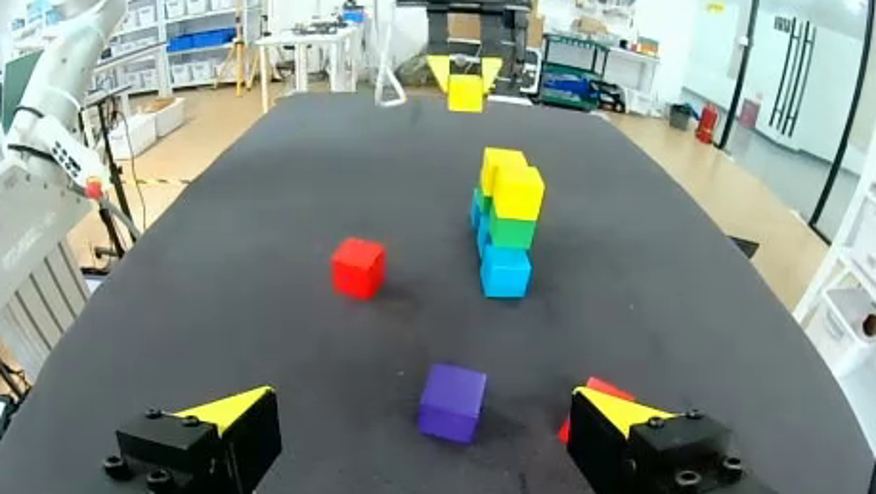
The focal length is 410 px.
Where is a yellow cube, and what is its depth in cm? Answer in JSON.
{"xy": [517, 184], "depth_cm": 27.3}
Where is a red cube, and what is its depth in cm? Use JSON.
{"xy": [360, 257], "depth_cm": 28.2}
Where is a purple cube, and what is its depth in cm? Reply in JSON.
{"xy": [450, 408], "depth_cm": 18.9}
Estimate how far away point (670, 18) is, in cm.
365.5
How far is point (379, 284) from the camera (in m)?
0.303
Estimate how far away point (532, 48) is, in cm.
336.0
